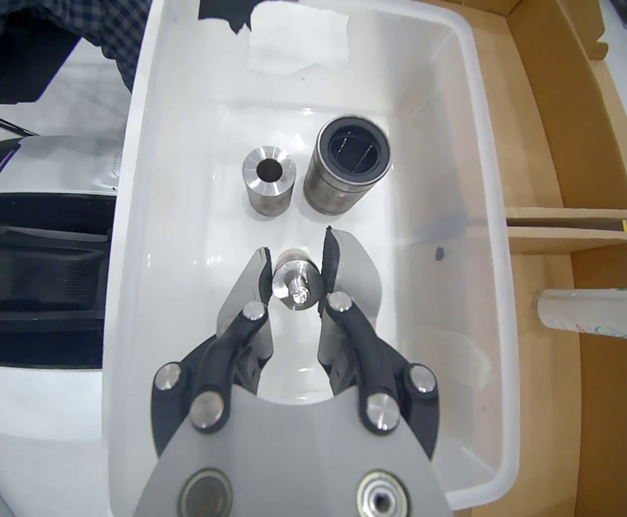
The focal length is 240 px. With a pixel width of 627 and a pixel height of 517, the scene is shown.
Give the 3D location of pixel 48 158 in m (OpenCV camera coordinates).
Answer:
(-0.488, -0.174, 0.422)

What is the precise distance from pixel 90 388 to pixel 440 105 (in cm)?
61.3

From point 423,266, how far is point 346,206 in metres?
0.080

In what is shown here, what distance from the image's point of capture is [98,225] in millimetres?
517

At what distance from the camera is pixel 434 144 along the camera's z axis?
0.576ft

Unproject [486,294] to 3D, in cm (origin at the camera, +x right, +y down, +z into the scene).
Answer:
(10.5, 2.6, 12.8)

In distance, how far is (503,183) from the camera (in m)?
0.242

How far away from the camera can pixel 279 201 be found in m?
0.179

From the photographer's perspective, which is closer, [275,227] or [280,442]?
[280,442]

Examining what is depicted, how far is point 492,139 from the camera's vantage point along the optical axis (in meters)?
0.133

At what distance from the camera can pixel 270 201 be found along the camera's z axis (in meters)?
0.177

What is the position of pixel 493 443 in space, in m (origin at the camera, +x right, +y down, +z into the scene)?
(0.105, 0.107, 0.116)

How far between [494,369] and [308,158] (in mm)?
211

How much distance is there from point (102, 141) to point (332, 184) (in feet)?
1.740

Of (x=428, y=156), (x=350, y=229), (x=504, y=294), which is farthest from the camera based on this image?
(x=350, y=229)

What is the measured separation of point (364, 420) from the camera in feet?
0.178

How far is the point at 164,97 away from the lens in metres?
0.138

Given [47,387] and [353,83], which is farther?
[47,387]

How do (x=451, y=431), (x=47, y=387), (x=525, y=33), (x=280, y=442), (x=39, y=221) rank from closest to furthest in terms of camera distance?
(x=280, y=442) < (x=451, y=431) < (x=525, y=33) < (x=47, y=387) < (x=39, y=221)

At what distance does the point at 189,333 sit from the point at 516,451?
0.225m

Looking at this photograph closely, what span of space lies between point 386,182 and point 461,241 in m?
0.105

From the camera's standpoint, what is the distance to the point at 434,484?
0.146 feet

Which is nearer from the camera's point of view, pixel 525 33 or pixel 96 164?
pixel 525 33
